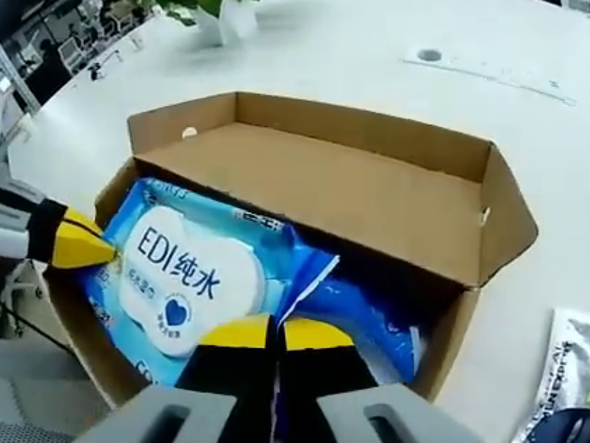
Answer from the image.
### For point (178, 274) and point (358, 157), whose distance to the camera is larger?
Point (358, 157)

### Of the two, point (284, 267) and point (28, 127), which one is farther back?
Point (28, 127)

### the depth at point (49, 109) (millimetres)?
909 mm

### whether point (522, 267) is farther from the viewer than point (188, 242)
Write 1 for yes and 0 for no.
1

